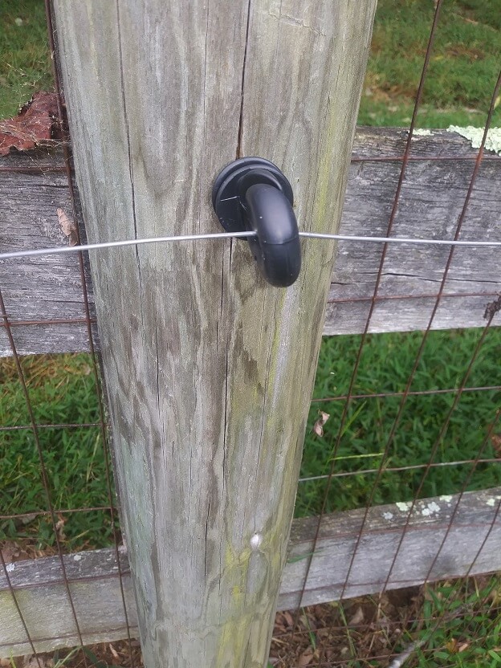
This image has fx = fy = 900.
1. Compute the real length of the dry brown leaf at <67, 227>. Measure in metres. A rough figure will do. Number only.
0.02
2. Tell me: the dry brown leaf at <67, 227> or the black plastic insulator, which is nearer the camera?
black plastic insulator
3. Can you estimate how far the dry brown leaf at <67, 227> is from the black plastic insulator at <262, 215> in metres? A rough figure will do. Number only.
0.17
